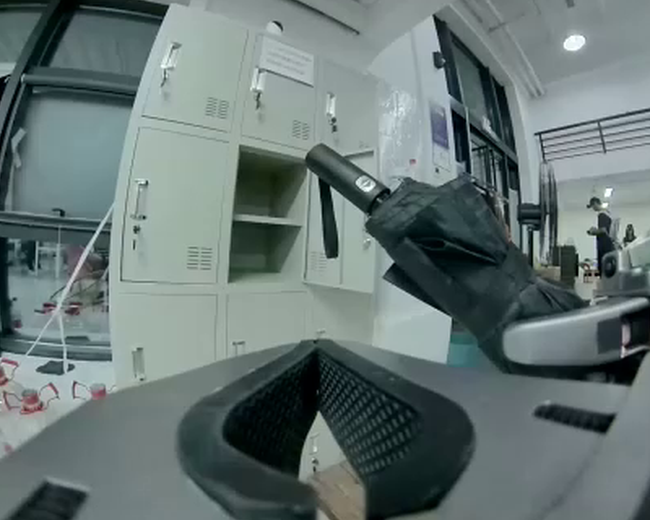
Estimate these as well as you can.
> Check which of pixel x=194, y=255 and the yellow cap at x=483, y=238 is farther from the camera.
Not visible
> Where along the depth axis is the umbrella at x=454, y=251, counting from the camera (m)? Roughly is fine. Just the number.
0.16
